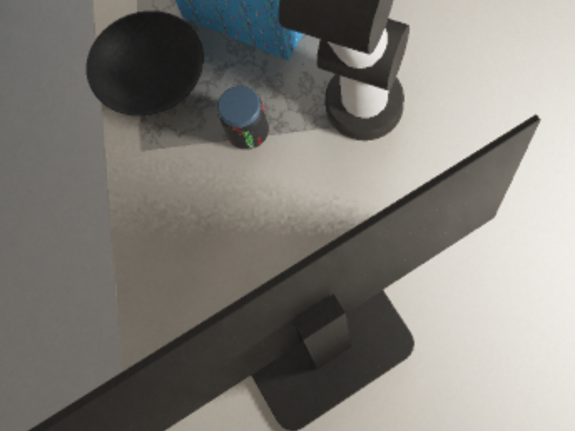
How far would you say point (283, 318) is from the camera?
930 millimetres

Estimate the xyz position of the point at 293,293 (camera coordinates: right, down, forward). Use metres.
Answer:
(0.006, 0.076, 0.856)

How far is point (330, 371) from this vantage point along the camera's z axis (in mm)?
1206

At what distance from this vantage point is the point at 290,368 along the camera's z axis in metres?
1.212

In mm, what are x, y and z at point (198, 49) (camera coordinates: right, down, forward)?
(-142, -263, 1338)

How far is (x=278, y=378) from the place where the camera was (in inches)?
47.64

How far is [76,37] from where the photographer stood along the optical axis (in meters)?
2.397

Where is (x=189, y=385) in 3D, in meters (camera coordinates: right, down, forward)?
(-0.104, 0.182, 0.953)

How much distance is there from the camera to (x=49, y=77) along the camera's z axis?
7.769 ft

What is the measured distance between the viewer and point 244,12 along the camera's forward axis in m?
1.264

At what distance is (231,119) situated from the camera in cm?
122.6

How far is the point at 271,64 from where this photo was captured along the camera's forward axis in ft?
4.460
